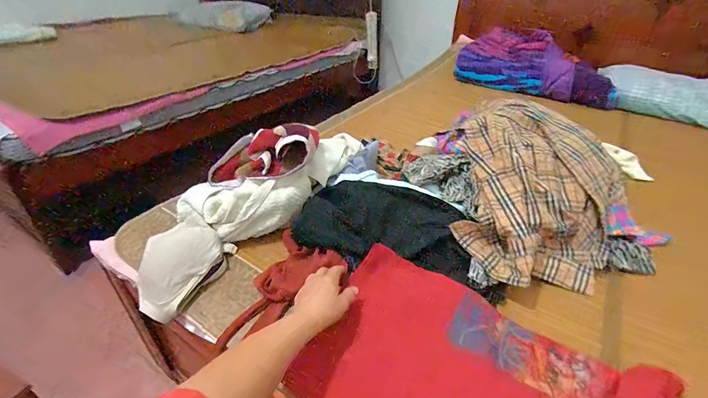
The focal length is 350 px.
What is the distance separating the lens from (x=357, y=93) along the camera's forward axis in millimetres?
2495

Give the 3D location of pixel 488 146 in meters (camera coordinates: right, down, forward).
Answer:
(0.276, -0.108, 0.711)

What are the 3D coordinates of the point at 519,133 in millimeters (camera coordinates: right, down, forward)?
(346, -138, 724)

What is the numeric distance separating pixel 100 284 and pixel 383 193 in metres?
0.700

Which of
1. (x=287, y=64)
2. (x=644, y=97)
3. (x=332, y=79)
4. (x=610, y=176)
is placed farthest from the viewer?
(x=332, y=79)

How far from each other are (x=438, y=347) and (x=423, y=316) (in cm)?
5.1

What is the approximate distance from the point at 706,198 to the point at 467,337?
866 mm

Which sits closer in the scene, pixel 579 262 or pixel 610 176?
pixel 579 262

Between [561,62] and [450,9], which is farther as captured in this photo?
[450,9]

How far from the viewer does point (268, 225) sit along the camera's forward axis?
70.3 cm

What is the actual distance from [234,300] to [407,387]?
33.2 cm

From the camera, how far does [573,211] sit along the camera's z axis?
64.7 centimetres

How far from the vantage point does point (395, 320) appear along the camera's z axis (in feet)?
1.872

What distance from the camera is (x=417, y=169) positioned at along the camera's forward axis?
80.0cm

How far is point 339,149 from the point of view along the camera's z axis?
2.936ft

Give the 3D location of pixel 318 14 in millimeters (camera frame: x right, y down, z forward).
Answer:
(-221, -1143, 2138)

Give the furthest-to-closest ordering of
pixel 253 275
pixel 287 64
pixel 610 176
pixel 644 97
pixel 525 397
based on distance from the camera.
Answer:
1. pixel 287 64
2. pixel 644 97
3. pixel 610 176
4. pixel 253 275
5. pixel 525 397

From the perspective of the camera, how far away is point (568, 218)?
0.639m

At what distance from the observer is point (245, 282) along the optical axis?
0.649m

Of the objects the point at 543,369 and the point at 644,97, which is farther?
the point at 644,97

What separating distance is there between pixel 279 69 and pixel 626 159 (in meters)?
1.625

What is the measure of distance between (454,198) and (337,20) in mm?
1843

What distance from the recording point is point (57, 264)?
72.5cm
